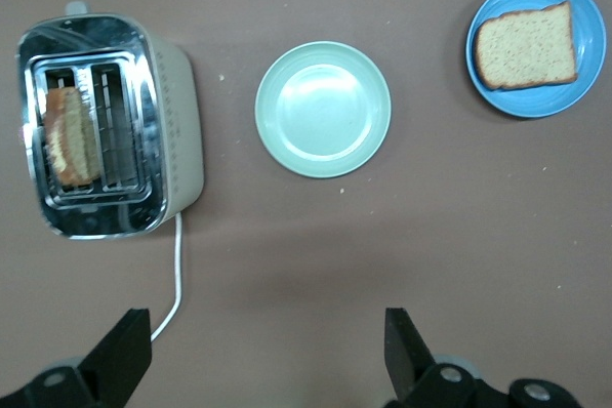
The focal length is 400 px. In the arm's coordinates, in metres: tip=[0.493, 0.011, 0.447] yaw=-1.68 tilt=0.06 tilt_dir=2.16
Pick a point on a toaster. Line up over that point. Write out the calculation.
Toaster: at (132, 79)
Going straight down, the gripper lands at: (301, 170)
Gap right in the image ≈ -0.177 m
Gap up in the image ≈ 0.125 m
Image right, in the arm's axes = (cos(yaw), sin(yaw)) = (cos(-1.68), sin(-1.68)) = (-0.109, -0.994)
Image up, in the arm's axes = (-sin(yaw), cos(yaw)) = (0.994, -0.109)
Move = gap right × image right + gap up × image up = -0.177 × (-0.109, -0.994) + 0.125 × (0.994, -0.109) = (0.144, 0.162) m
Target = tip + move = (0.493, 0.011) + (0.144, 0.162) = (0.637, 0.173) m
Distance to move = √(0.144² + 0.162²) = 0.217 m
Already lined up (within 0.02 m)? 0.217 ≥ 0.02, so no
